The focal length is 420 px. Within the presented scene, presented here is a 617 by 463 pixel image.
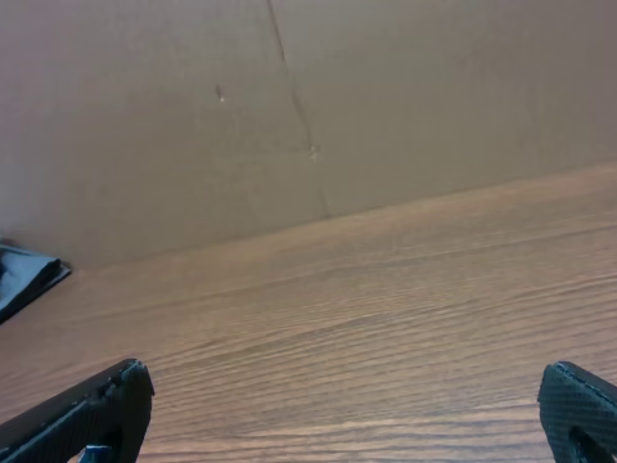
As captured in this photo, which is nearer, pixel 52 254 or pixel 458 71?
pixel 458 71

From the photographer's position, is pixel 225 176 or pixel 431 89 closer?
pixel 431 89

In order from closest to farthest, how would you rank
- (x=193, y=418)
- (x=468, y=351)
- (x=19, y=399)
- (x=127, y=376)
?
(x=127, y=376), (x=468, y=351), (x=193, y=418), (x=19, y=399)

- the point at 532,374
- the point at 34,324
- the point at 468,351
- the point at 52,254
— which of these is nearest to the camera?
the point at 532,374

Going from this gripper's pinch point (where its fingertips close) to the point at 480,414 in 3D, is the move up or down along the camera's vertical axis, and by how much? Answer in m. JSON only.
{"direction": "down", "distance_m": 0.092}

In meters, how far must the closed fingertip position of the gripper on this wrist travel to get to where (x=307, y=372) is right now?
0.287

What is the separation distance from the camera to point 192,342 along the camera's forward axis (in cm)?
46.4

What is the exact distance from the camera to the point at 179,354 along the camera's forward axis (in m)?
0.452

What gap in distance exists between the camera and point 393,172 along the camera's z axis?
23.75 inches

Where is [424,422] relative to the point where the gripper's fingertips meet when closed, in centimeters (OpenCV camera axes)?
(7.4, 9.9, 19.1)

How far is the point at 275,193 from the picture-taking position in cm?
64.5

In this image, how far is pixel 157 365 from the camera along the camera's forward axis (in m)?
0.445

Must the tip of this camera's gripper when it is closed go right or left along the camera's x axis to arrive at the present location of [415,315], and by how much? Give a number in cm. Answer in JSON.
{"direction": "right", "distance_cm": 9.4}

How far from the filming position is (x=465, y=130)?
559 millimetres

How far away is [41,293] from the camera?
0.719 meters

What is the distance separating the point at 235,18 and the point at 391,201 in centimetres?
32.5

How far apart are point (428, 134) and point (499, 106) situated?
0.325 ft

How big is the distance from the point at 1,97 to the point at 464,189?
2.229 feet

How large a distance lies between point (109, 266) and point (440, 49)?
2.066 feet

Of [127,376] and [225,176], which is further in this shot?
[225,176]

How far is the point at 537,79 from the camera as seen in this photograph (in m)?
0.513

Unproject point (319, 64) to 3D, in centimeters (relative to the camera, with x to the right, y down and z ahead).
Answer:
(1.6, -22.0, 54.9)

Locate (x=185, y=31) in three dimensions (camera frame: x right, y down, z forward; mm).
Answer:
(-157, -259, 552)

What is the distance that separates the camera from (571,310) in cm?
33.1

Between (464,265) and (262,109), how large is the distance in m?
0.344

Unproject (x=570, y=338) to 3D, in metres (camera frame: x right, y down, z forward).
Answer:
(0.204, 0.084, 0.306)

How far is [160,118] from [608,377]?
1.969 feet
